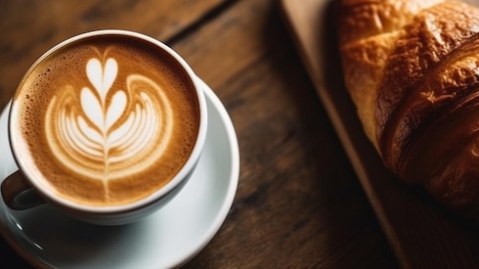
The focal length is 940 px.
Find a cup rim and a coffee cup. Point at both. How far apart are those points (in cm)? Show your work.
Cup rim: pixel (141, 201), depth: about 44.9 cm
Coffee cup: pixel (105, 127), depth: about 46.7 cm
Gap in the image plane: about 4.0 cm
Depth gap = 46.7 - 44.9 = 1.8 cm
Total distance = sqrt(gap in the image plane^2 + depth gap^2) = sqrt(4.0^2 + 1.8^2) = 4.4 cm
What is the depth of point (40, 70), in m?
0.47
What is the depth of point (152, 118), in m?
0.47
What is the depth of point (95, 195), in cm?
45.4
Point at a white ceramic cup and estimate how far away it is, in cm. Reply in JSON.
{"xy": [46, 192], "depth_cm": 45.0}
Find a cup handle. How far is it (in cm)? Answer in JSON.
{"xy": [20, 193], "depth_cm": 46.3}
